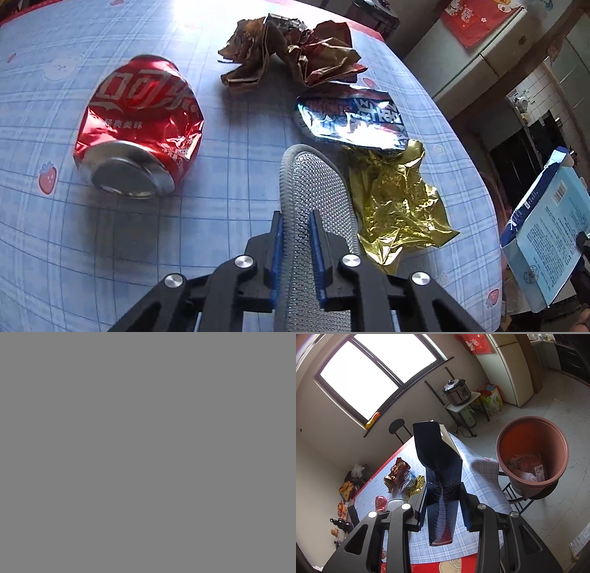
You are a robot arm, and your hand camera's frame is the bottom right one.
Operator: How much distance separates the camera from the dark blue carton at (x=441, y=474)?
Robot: 0.3 feet
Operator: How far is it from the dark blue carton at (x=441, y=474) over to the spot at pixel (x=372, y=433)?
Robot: 5.1 feet
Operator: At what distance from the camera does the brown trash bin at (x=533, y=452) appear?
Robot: 1.3 feet
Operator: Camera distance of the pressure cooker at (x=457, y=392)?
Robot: 3.4 feet
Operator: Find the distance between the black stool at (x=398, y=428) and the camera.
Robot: 4.0 feet
